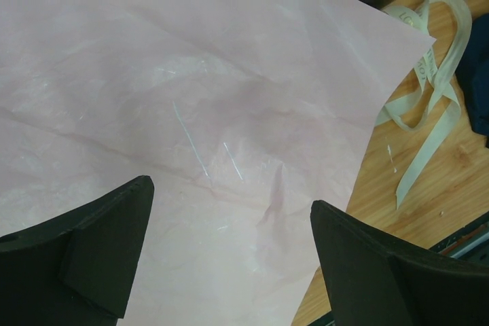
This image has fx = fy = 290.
1. if the hand moves 0.2 meters straight ahead, does it still fall short of the cream ribbon
Yes.
2. is the cream ribbon left of the jaws
No.
